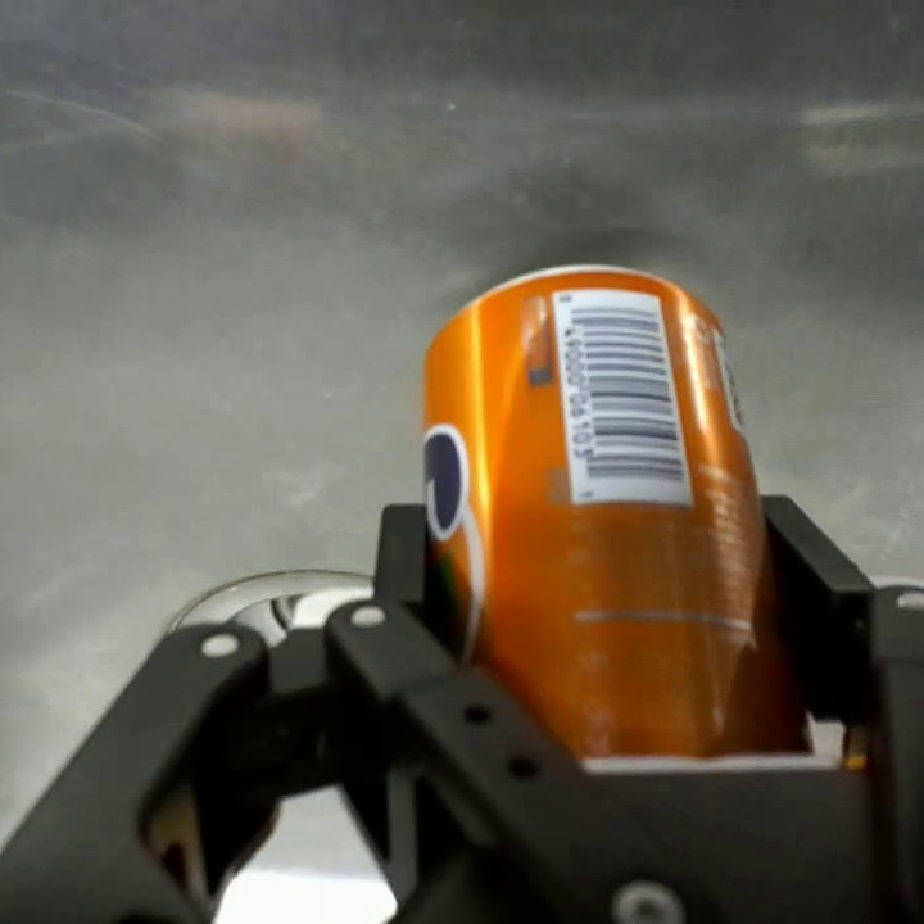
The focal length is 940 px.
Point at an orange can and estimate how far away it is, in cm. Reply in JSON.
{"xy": [596, 524], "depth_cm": 13.5}
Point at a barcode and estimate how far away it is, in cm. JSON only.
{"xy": [625, 438], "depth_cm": 14.1}
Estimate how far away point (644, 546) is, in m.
0.132
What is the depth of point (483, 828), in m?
0.082
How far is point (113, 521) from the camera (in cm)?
25.2
